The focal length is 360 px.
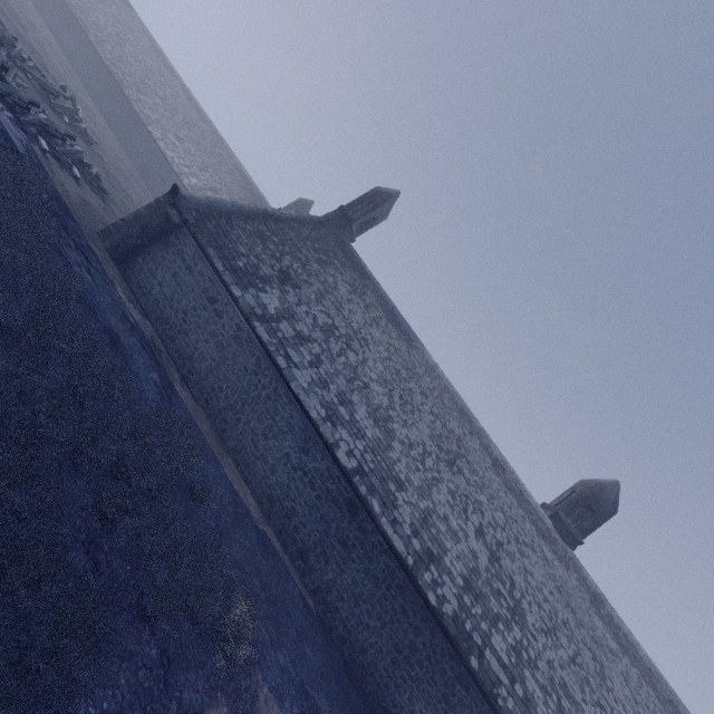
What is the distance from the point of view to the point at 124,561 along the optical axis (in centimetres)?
524

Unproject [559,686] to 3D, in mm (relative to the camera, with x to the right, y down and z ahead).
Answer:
(6700, 10908, 11812)

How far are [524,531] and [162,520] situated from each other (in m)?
15.1

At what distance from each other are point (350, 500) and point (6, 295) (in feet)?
30.9

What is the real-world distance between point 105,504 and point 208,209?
11847 millimetres

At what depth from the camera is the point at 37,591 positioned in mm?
3682

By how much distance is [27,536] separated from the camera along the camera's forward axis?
3.85m

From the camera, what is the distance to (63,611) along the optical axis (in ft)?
12.2

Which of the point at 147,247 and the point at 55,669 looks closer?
the point at 55,669

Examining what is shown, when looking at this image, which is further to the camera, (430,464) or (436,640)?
(430,464)

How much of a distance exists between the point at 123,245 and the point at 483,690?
17.8 m

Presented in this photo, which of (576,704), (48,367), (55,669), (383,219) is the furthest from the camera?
(383,219)

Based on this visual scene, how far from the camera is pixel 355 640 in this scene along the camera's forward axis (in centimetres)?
1038

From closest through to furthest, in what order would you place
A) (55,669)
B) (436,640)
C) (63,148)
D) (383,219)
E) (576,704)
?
(55,669), (436,640), (576,704), (63,148), (383,219)

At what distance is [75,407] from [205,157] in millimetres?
37752

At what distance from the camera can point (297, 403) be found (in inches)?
464

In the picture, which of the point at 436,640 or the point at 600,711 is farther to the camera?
the point at 600,711

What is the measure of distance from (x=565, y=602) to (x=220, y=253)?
19.4 meters

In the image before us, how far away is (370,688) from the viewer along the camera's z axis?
10.1 metres

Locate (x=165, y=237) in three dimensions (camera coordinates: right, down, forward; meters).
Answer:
(-6.93, -4.34, 12.92)

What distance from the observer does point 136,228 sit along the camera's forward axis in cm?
1259

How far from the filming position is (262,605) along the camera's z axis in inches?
313

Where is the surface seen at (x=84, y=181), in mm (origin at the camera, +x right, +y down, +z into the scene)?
(-11509, -7414, 15062)
